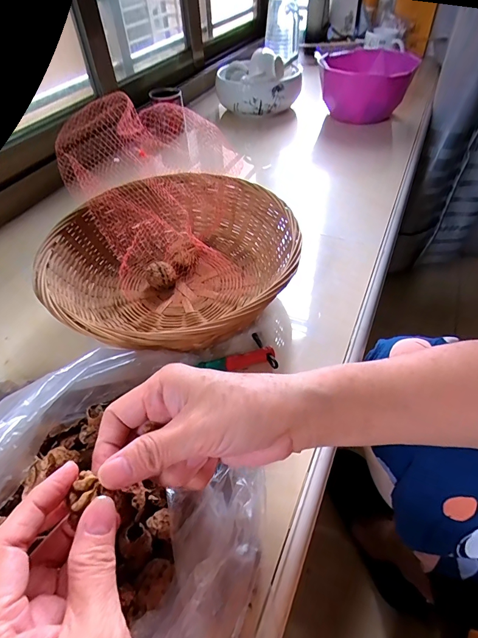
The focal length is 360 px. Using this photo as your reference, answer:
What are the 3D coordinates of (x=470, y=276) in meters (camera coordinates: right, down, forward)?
(0.744, -0.138, 1.151)

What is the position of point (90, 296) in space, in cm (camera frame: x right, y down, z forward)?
(-17.0, -2.5, 40.9)

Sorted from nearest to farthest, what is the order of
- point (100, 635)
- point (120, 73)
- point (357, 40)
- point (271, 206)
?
point (100, 635)
point (271, 206)
point (120, 73)
point (357, 40)

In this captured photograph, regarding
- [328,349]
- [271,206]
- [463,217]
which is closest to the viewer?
[328,349]

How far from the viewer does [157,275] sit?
0.41m

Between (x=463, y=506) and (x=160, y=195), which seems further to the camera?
(x=160, y=195)

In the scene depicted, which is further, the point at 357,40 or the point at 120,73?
the point at 357,40

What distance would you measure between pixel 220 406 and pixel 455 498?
262mm

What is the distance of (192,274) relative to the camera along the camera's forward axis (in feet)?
1.44

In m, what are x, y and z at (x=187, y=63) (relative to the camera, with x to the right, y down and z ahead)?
(-0.142, -0.695, 0.975)

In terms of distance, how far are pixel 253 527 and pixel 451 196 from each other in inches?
45.61

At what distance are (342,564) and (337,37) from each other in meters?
1.65

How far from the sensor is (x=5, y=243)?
1.695 feet

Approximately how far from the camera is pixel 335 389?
0.706 ft

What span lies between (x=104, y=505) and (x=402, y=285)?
3.714 feet

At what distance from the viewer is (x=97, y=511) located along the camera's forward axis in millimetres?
176

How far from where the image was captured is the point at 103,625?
145 millimetres

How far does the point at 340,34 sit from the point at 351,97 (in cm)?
69.7

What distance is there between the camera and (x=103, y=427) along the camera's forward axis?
21.0cm

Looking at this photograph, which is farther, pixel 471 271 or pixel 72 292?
pixel 471 271

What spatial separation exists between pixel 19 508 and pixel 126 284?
297 mm

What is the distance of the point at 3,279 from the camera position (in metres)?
0.46

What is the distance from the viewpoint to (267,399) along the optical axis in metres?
0.20
